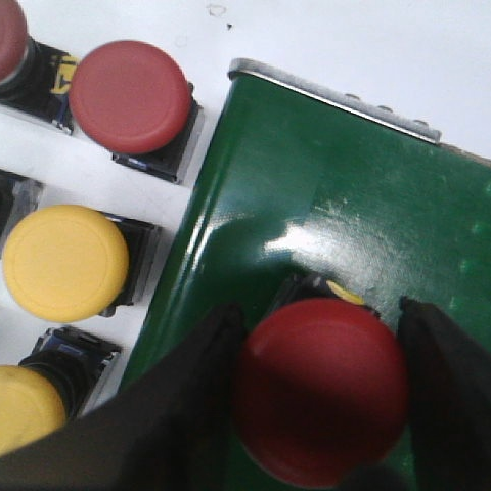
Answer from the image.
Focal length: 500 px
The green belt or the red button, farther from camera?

green belt

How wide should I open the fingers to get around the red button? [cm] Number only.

3.9

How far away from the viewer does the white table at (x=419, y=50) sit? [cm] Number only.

26.2

